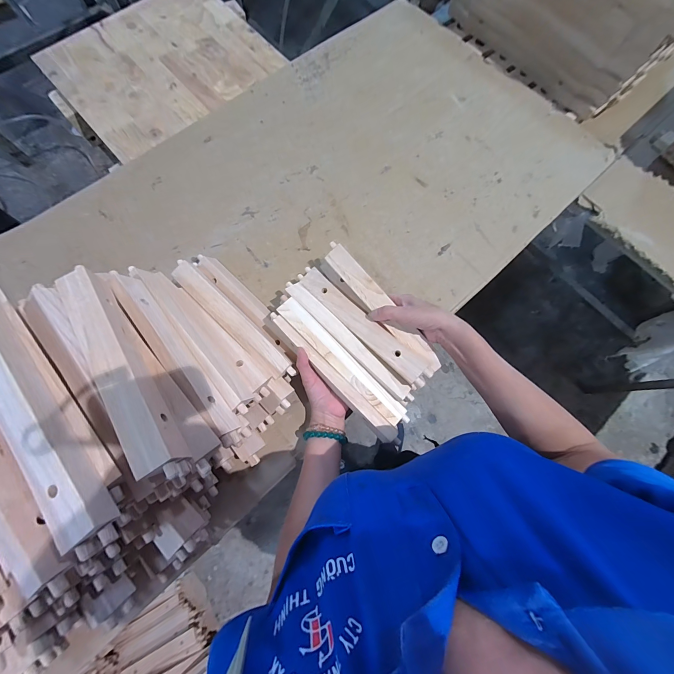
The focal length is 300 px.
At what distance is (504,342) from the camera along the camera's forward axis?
125.9 centimetres

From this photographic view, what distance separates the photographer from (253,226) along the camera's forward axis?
0.573m

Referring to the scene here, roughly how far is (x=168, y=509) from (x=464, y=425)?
1152 mm

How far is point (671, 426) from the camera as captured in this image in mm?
1223

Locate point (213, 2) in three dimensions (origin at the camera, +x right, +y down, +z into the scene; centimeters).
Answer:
(-31.4, -84.9, 75.1)

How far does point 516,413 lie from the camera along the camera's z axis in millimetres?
370

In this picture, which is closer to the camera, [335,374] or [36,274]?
[335,374]

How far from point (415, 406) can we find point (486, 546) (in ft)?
3.525

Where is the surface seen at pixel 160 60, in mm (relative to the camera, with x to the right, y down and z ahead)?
(-418, -655, 701)

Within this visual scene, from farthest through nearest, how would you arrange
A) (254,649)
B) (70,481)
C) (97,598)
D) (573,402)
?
(573,402) → (97,598) → (70,481) → (254,649)

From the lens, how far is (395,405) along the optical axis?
0.444 metres

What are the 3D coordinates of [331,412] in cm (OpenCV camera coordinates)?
(-0.8, 11.7, 46.0)

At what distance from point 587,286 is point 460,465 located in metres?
1.510

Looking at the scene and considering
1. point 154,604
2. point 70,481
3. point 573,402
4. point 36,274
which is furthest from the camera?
point 573,402

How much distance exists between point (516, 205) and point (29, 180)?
2186 millimetres

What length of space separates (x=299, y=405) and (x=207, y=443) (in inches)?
7.40

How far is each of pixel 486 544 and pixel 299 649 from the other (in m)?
0.131

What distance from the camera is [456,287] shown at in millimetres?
541

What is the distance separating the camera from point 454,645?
15.5 cm

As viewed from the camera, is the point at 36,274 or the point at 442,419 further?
the point at 442,419

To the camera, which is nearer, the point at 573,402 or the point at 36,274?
the point at 36,274

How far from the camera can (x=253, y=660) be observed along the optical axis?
186mm

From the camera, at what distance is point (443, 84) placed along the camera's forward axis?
2.161 feet
